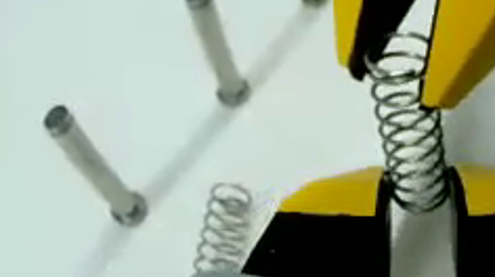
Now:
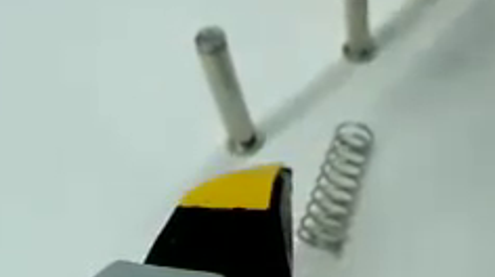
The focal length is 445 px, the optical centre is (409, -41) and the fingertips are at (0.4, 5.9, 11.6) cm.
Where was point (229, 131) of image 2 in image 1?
[110, 203]
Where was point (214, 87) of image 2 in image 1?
[78, 164]
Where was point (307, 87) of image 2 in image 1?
[187, 141]
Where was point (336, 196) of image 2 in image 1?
[219, 263]
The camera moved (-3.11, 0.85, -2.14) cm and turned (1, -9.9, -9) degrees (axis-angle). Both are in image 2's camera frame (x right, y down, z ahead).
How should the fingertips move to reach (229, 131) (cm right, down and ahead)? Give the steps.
Match in image 1: (110, 203)
Lens distortion: too large to triangulate
Estimated depth ≈ 16.0 cm
Right of the camera ≈ -7.3 cm
Down from the camera ≈ 6.9 cm
Offset = (right, down, depth) - fingertips = (-7.3, 6.9, 16.0) - (0.4, 5.9, 11.6) = (-7.7, 1.0, 4.4) cm
Is that point where the fingertips would close? no
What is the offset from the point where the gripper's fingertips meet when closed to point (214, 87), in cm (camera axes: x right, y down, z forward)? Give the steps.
Match in image 1: (78, 164)
Lens distortion: too large to triangulate
Estimated depth ≈ 14.7 cm
Right of the camera ≈ -7.1 cm
Down from the camera ≈ 4.7 cm
Offset = (right, down, depth) - fingertips = (-7.1, 4.7, 14.7) - (0.4, 5.9, 11.6) = (-7.5, -1.2, 3.1) cm
Is that point where the fingertips would close? no
